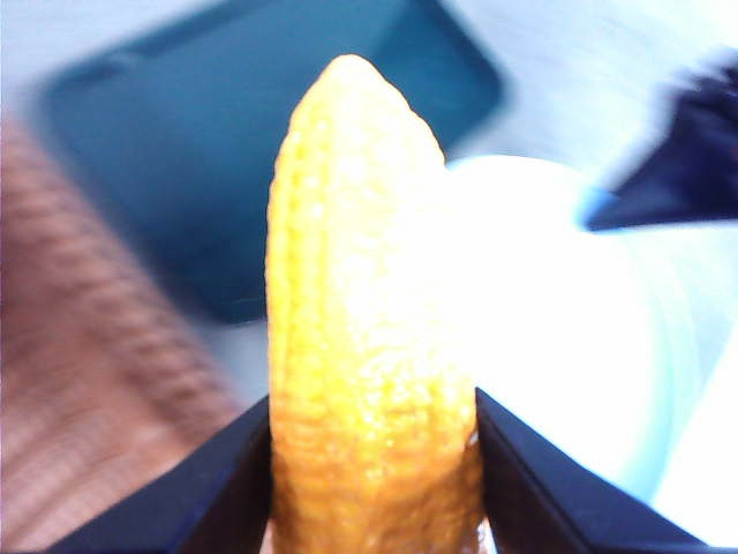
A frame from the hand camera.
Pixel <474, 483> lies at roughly 99mm from the camera.
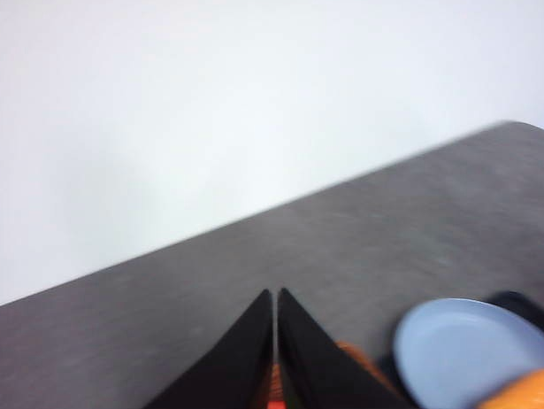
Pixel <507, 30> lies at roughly 886mm from the camera.
